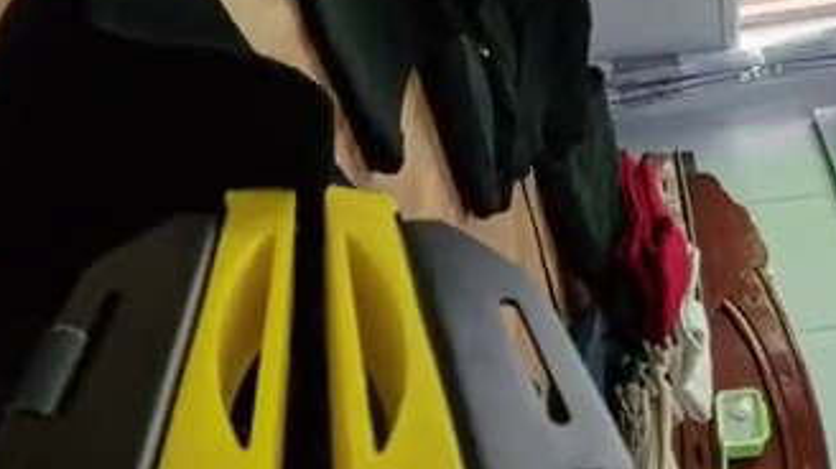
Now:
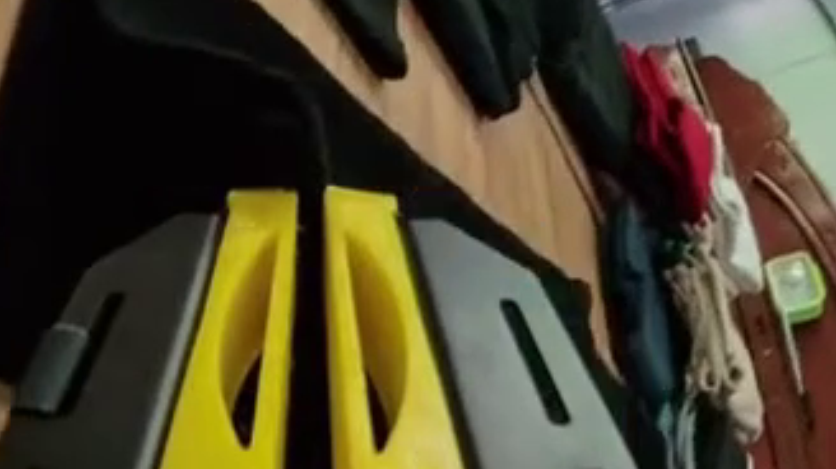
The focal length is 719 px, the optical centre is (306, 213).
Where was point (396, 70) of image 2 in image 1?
[390, 163]
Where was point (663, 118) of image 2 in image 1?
[647, 233]
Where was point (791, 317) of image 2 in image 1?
[731, 451]
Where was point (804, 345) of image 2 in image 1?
out of view
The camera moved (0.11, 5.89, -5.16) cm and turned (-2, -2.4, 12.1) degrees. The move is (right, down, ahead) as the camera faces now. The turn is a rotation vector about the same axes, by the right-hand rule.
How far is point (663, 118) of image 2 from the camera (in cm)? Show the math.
Same point in image 1: (647, 233)
Lens distortion: too large to triangulate
Depth ~ 185.5 cm
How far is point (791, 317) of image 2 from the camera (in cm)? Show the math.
Same point in image 1: (731, 451)
Lens distortion: too large to triangulate
Depth ~ 240.0 cm
